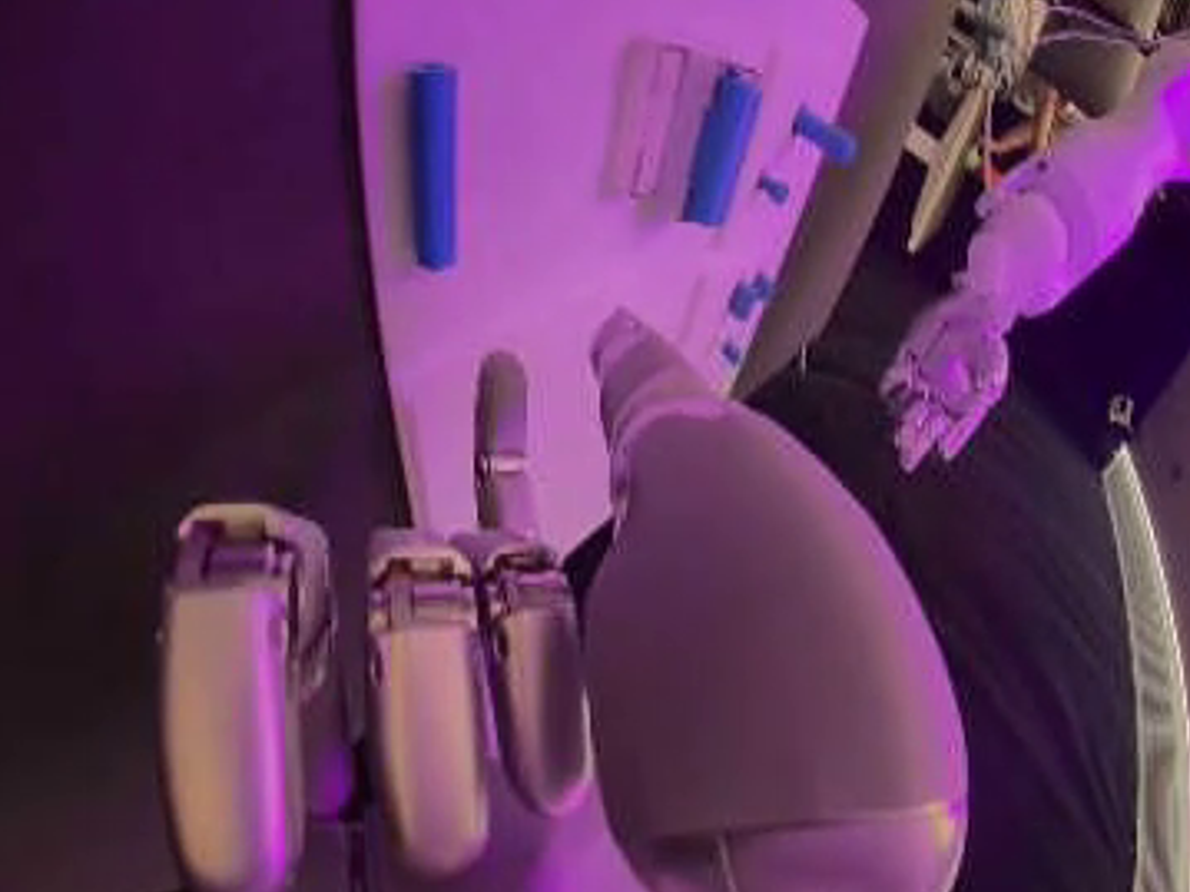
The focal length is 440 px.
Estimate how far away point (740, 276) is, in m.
0.336
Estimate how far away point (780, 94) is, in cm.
22.8
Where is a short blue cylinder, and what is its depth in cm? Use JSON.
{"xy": [435, 87], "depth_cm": 9.4}
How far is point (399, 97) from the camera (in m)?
0.101
